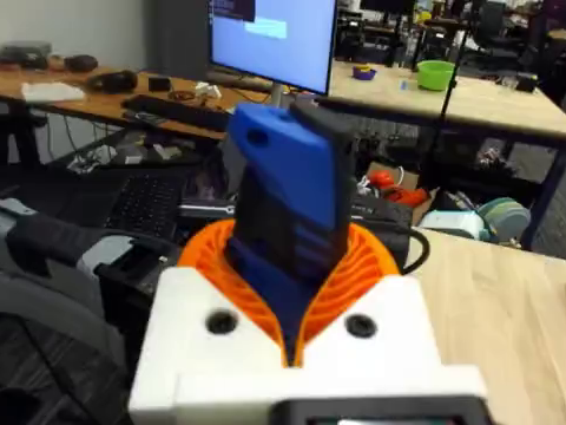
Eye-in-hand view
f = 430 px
closest to cam between point 63,148 and point 209,79? -> point 209,79
What depth does the camera see point 554,48 at (m)? -> 5.39 m
In this picture, how far from the camera is point 517,345 (m)? -> 0.65 m
Is point 449,115 in excess of 3 m from the lens? -> no
In terms of distance to the camera, which is greater: point 545,142 or point 368,77? -> point 368,77
In three-dimensional space, how far apart are point 554,48 and point 63,148 (m)? -> 5.71 m
how far between point 449,115 and point 368,77
[m] -> 0.71 m
